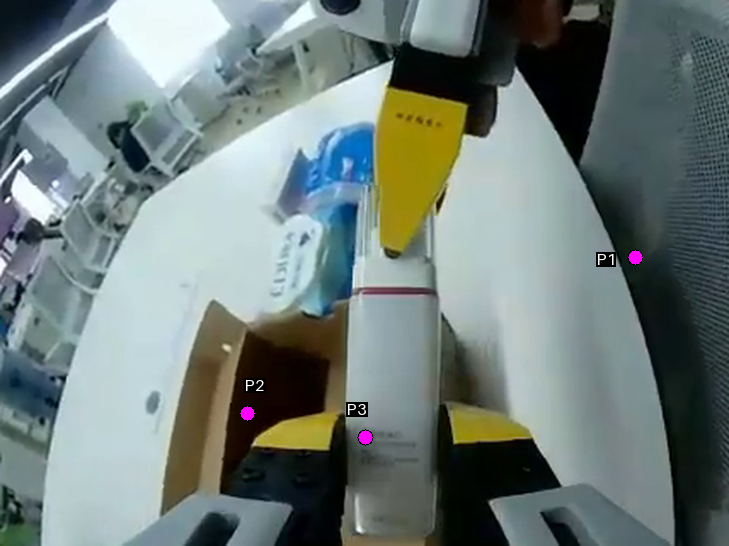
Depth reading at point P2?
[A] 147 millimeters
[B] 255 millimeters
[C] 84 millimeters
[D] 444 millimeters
B
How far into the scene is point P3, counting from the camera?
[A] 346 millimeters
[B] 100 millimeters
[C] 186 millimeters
B
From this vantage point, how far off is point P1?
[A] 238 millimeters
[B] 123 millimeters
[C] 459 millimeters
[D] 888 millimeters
A
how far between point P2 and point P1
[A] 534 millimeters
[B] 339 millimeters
B
